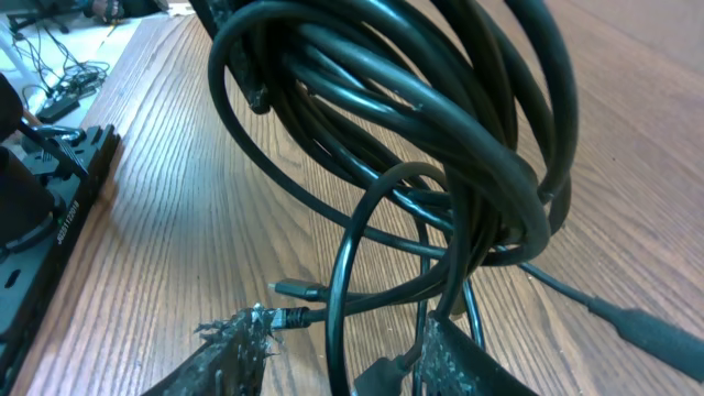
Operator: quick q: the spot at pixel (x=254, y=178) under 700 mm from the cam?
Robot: Yes
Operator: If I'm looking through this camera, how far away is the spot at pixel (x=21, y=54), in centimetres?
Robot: 240.9 cm
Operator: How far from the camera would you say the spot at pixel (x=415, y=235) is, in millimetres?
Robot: 303 mm
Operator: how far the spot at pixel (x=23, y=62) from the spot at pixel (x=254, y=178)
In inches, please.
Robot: 116.8 in
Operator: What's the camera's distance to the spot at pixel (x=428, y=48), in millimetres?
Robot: 60 mm
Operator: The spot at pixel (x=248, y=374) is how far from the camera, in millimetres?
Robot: 74 mm
